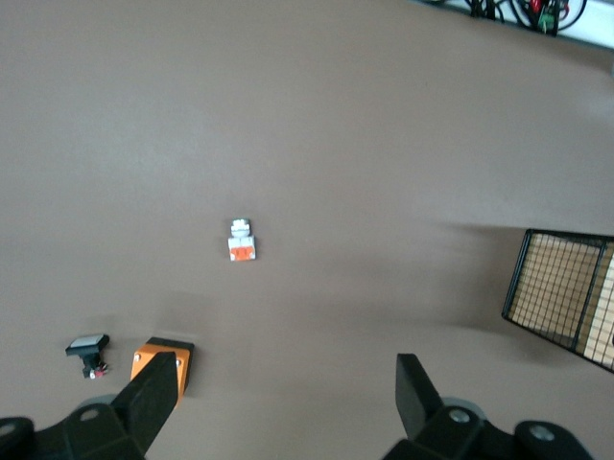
pixel (208, 84) depth value: 0.566 m.
pixel (59, 229) depth value: 0.568 m.
pixel (192, 69) depth value: 0.563 m.
pixel (476, 317) depth value: 0.625 m.
